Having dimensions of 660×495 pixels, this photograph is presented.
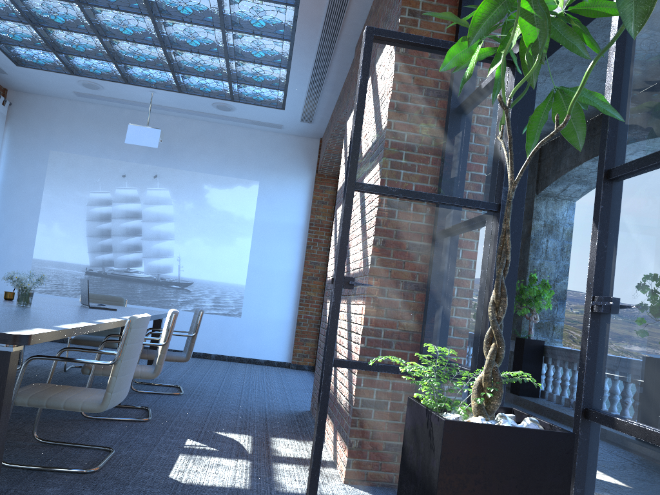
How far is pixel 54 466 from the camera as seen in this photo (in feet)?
10.8

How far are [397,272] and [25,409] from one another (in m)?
3.50

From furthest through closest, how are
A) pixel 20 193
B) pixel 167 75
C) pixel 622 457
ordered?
pixel 20 193 > pixel 167 75 > pixel 622 457

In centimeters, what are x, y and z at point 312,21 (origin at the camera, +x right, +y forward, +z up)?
(-18, 587, 256)

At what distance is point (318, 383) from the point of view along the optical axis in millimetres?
5685

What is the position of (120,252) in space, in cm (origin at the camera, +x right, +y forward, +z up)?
(-347, 948, 30)

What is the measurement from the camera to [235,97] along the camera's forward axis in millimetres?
8457

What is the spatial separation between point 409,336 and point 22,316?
250 cm

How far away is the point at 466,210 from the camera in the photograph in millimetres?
2770

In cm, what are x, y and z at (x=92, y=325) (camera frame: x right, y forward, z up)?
(-152, 366, -35)

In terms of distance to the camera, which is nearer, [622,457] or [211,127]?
[622,457]

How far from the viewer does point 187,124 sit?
9724mm

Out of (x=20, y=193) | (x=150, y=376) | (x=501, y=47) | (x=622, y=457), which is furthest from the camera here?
(x=20, y=193)

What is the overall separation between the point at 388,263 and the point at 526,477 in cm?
148

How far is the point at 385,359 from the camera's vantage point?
2.68m

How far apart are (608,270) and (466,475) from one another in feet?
3.38

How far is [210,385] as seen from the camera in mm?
6925

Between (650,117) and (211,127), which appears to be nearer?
(650,117)

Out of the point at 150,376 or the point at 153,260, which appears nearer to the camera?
the point at 150,376

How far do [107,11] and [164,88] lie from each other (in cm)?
221

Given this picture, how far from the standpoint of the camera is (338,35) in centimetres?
607

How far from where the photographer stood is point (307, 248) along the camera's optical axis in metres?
9.77

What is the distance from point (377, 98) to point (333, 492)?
73.2 inches
